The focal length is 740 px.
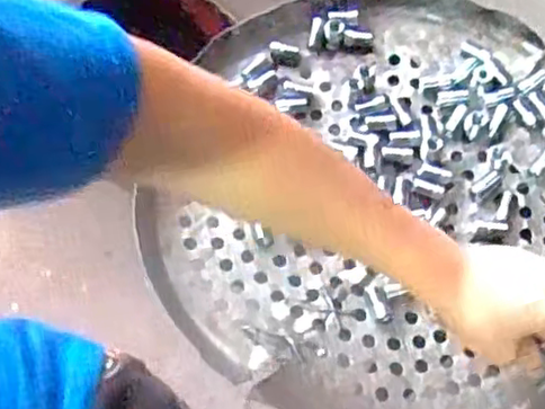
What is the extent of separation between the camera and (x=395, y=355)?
1.813 feet

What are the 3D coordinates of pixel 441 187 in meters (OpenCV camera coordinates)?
(0.141, -0.014, 0.615)

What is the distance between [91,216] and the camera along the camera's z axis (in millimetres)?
1005

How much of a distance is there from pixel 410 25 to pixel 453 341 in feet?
0.943

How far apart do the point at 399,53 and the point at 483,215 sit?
0.170m

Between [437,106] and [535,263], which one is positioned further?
[437,106]

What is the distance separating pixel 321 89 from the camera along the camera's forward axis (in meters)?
0.665

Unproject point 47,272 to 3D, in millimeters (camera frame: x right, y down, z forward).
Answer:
(-302, 91, 995)

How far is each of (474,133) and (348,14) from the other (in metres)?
0.156

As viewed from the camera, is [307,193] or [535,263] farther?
[535,263]

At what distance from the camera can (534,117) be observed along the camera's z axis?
2.073 ft

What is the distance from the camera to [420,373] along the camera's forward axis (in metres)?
0.548

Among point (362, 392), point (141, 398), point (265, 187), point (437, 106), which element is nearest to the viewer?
point (265, 187)

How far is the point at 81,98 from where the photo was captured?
303 mm

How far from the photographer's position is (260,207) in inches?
15.36

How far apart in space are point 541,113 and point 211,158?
37.5 centimetres

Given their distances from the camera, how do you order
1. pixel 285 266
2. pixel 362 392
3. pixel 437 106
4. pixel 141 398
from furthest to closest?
pixel 437 106 > pixel 285 266 > pixel 362 392 > pixel 141 398

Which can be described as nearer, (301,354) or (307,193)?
(307,193)

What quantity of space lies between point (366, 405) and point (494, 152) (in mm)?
247

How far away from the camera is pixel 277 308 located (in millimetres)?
564

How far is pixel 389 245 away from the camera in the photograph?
1.360 feet

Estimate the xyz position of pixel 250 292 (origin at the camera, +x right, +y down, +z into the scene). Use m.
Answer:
(-0.017, 0.068, 0.570)

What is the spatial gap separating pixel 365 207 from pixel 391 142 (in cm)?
23.9
